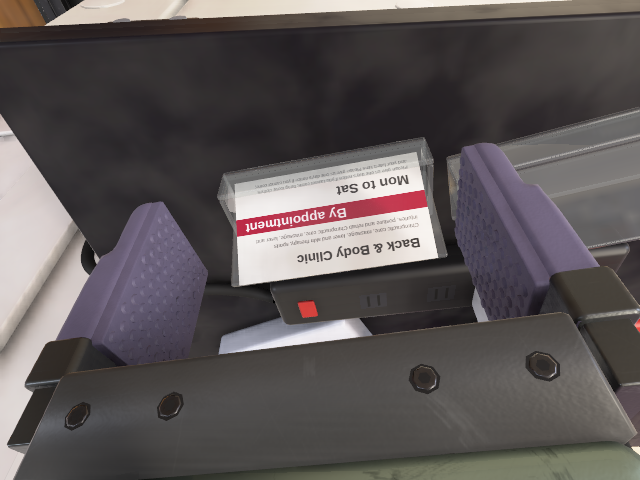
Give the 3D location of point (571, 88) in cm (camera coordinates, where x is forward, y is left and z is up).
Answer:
(15.9, -10.6, 6.4)

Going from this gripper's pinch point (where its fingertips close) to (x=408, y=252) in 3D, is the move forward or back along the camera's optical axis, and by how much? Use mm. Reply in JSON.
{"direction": "forward", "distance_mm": 33}

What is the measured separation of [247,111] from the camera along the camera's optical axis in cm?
16.4

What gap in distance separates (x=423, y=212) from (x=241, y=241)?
85 mm

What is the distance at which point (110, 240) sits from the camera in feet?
0.72

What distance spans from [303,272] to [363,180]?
0.168ft

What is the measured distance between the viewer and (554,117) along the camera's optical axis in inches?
6.64

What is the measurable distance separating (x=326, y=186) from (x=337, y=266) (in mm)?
39

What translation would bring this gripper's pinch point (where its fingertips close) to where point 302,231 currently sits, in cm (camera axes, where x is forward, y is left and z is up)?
(4.4, 0.7, -0.4)

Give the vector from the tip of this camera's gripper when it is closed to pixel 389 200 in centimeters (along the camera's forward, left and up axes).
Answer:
(4.1, -3.3, 1.0)

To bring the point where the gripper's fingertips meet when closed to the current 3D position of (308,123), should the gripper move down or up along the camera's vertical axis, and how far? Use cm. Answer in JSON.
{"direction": "up", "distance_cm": 4.4}

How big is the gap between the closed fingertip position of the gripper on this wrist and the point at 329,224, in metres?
0.04

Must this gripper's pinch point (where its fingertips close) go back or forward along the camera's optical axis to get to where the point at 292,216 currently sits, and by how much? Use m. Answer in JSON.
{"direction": "forward", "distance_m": 0.046}

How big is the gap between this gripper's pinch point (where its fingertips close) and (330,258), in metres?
0.04

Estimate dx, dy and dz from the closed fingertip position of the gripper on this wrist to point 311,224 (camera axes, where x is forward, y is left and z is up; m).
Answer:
(0.044, 0.003, 0.000)

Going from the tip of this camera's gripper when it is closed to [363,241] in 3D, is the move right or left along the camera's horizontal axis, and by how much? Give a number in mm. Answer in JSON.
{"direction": "right", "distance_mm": 21}

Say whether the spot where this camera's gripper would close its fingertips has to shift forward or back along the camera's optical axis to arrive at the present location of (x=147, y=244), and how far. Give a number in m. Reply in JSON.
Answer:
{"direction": "back", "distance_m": 0.020}

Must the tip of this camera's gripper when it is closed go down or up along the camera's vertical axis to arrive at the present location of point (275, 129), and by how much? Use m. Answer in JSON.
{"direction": "up", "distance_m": 0.042}

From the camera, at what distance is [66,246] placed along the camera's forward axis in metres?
0.59

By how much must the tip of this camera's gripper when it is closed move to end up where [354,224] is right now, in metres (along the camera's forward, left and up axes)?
(0.040, -0.017, -0.001)
